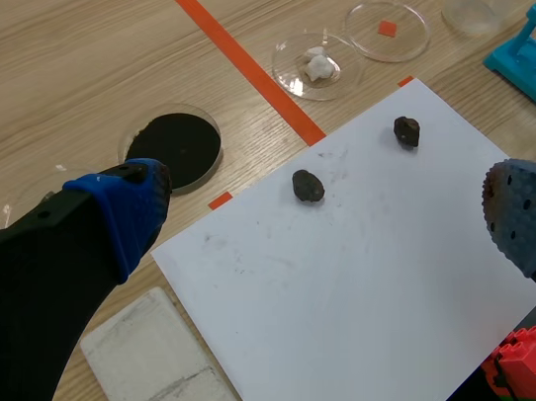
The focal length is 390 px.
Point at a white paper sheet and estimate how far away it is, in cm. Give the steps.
Position in the image: (350, 293)
Edges: (296, 158), (450, 393)
Size in the image = sqrt((450 - 296)**2 + (393 - 158)**2) = 281 px
Real size ~ 21.1 cm
Distance = focal length * real size / size in the image = 390 * 21.1 / 281 = 29.3 cm
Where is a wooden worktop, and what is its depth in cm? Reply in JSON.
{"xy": [74, 55], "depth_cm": 39.6}
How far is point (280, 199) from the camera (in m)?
0.33
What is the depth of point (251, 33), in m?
0.42
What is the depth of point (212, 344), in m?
0.27
